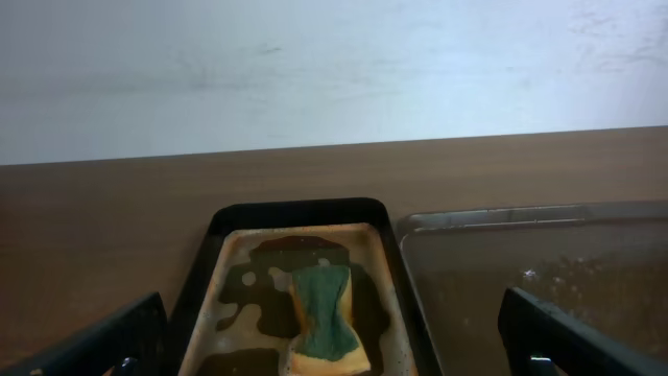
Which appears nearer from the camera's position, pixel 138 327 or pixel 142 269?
pixel 138 327

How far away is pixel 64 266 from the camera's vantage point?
36.0 centimetres

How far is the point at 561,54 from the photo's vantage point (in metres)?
0.587

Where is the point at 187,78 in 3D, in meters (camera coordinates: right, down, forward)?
(-0.241, -0.181, 0.552)

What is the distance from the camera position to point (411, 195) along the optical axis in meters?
0.470

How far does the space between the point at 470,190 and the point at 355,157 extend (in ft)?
0.644

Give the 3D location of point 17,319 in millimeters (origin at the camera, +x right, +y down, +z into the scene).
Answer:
(-285, 117, 302)

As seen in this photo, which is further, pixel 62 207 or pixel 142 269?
pixel 62 207

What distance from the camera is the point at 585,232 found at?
0.392m

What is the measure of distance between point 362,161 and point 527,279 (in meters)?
0.310

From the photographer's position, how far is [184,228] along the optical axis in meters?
0.415

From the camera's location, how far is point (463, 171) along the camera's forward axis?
529 mm

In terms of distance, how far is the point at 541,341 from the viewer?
80 mm

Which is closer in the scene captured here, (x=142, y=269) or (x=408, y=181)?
(x=142, y=269)

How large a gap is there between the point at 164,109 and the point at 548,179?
2.051 feet

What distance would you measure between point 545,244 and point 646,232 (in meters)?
0.130

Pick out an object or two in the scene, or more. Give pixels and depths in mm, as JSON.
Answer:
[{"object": "sponge", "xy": [326, 314], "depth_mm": 270}]

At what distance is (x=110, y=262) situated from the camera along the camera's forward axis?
1.193ft
